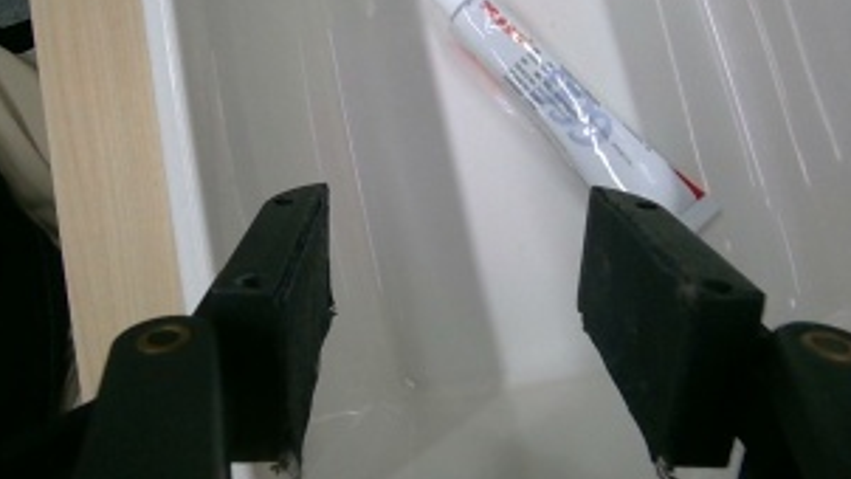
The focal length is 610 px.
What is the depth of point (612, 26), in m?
0.245
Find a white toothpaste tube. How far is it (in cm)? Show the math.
Location: (567, 108)
Endpoints: (542, 131), (584, 85)
Size in the image = sqrt((584 - 542)**2 + (131 - 85)**2) = 62 px
Actual size ~ 2.3 cm
Depth = focal length * actual size / size in the image = 610 * 2.3 / 62 = 22.6 cm
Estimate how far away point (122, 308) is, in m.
0.258
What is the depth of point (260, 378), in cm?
7.4
